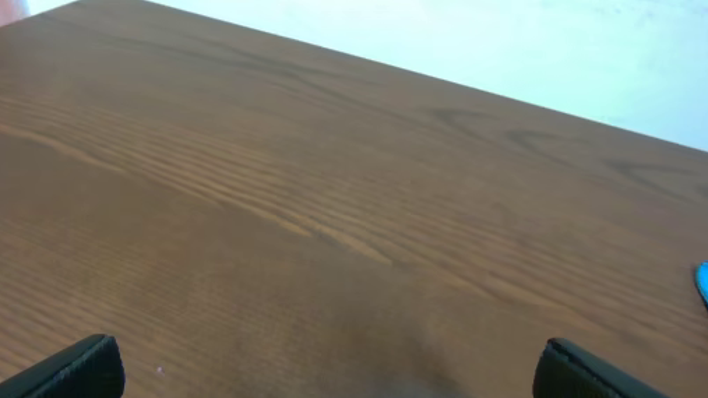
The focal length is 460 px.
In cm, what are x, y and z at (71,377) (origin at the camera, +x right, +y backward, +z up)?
(-4.9, -7.5, -3.1)

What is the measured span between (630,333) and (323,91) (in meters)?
0.37

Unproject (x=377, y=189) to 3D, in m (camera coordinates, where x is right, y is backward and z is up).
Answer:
(0.020, -0.396, 0.008)

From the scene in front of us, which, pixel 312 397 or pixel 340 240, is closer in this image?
pixel 312 397

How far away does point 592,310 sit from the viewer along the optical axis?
0.33m

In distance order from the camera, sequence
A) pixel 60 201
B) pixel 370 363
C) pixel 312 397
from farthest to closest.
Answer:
pixel 60 201
pixel 370 363
pixel 312 397

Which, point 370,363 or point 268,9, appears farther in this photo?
point 268,9

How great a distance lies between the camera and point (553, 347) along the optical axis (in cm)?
9.3

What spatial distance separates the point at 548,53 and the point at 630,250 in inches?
11.56

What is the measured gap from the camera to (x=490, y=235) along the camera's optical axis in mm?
376

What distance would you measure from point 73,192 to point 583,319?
38.0cm

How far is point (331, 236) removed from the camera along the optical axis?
1.117 ft

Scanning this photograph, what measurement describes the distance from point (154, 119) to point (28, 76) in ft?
0.49

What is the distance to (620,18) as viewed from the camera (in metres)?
0.54

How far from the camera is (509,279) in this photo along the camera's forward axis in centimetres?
34.0

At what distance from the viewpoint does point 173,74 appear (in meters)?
0.49

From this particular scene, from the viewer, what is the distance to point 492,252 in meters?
0.36

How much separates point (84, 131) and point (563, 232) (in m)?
0.42

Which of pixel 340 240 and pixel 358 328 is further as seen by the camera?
pixel 340 240

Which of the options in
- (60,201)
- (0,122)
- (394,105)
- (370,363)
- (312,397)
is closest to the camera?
(312,397)

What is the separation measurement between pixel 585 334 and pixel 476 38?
40.7cm

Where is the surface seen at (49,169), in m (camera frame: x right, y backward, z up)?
(-0.239, -0.340, 0.023)

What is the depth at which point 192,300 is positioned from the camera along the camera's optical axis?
274 millimetres
